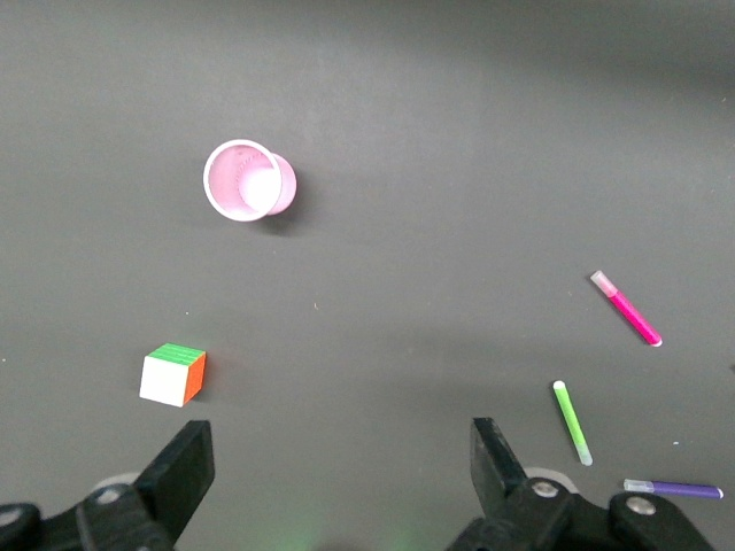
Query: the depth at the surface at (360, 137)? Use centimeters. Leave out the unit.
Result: 58.0
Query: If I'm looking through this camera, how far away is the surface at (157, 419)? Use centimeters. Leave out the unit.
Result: 67.2
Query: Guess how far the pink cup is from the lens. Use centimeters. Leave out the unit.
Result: 58.9
